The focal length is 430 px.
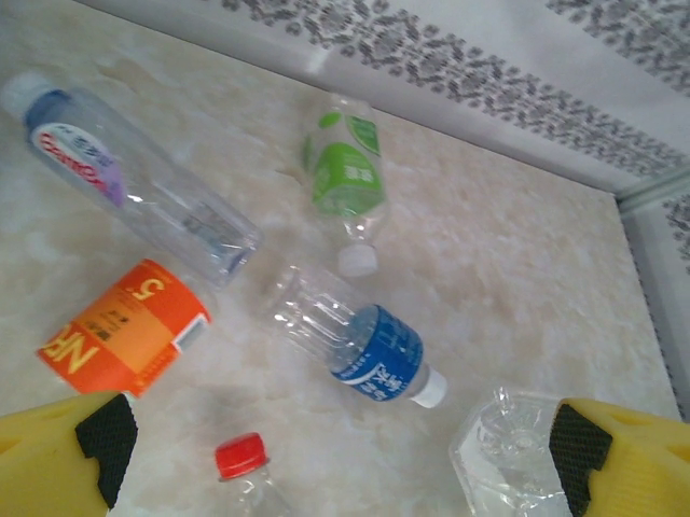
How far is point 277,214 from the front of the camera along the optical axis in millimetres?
370

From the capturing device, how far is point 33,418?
0.252 ft

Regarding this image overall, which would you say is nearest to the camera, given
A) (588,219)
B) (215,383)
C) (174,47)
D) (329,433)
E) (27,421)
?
(27,421)

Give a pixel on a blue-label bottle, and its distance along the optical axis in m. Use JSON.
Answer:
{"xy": [367, 351], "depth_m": 0.296}

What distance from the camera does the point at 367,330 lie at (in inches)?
12.09

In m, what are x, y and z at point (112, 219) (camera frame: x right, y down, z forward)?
(-0.160, -0.031, 0.300)

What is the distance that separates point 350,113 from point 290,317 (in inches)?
7.33

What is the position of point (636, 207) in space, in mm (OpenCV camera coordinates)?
(526, -96, 738)

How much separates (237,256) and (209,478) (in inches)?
5.83

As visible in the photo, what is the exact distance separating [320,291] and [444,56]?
0.918ft

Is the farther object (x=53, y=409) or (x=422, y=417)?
(x=422, y=417)

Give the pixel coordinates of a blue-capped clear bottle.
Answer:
(120, 182)

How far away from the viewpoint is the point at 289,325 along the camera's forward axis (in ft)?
1.122

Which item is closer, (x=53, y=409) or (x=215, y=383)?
(x=53, y=409)

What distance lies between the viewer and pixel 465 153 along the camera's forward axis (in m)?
0.537

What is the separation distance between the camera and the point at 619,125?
56.9cm

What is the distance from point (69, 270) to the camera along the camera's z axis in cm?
27.6

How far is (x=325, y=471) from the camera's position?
31.8cm

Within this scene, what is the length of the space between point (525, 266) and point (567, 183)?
8.36 inches
